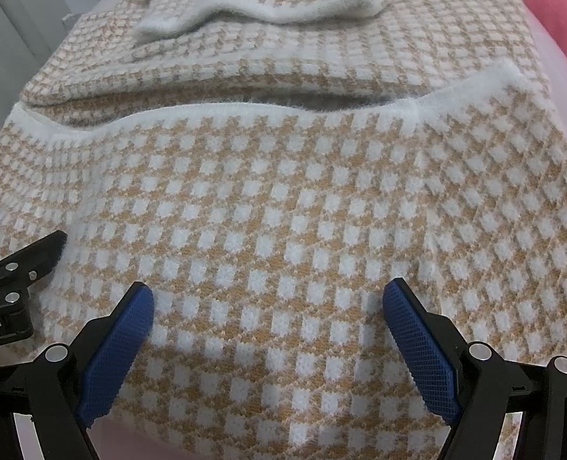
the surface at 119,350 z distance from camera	83 mm
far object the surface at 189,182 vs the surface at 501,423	the surface at 189,182
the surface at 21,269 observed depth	120 mm
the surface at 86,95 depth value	198 mm
